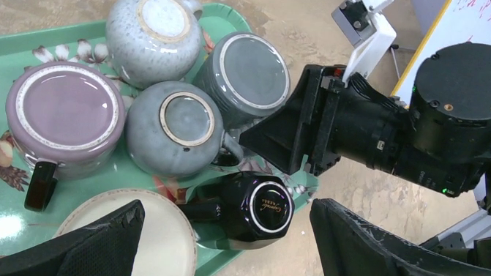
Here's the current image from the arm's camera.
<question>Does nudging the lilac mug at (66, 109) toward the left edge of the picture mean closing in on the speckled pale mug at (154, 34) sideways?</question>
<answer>no</answer>
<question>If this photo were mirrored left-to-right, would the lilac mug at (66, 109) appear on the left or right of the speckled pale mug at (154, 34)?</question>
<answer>right</answer>
